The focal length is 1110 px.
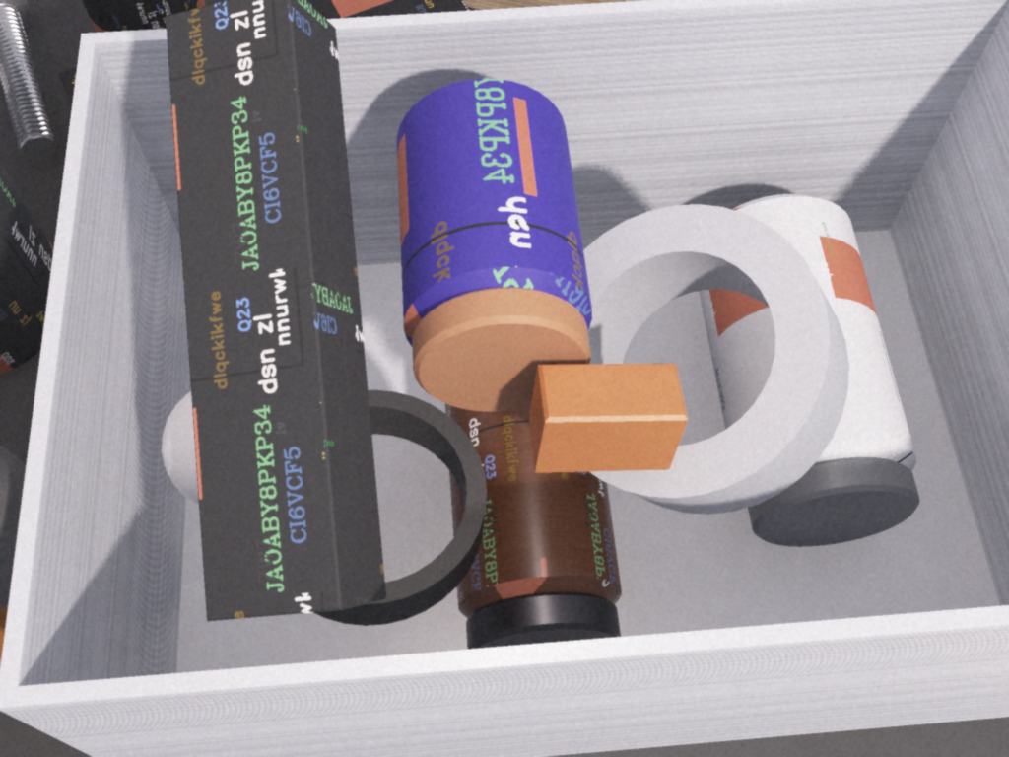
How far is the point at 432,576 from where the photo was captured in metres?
0.415

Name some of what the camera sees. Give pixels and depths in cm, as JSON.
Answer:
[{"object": "bolt", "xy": [23, 85], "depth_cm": 61.5}, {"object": "jar", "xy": [489, 243], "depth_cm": 38.3}]

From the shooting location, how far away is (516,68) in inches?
18.32

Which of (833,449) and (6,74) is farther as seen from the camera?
(6,74)

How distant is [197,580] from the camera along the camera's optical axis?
50.6cm

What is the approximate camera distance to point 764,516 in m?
0.470

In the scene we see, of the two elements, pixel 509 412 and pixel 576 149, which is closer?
pixel 509 412

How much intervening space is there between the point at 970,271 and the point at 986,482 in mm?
96

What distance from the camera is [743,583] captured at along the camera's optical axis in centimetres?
50.5

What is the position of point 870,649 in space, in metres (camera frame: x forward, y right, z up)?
(0.342, 0.113, -0.083)

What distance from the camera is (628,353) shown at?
0.561 meters

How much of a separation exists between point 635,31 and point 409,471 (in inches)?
8.85

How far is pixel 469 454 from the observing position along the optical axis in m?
0.442

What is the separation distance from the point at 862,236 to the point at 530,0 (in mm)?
1120

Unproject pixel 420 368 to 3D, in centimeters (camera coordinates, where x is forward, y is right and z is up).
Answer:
(39.1, -3.0, 0.4)

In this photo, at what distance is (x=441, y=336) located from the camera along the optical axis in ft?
1.236

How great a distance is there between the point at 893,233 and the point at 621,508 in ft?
0.712

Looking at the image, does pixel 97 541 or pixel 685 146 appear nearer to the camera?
pixel 97 541
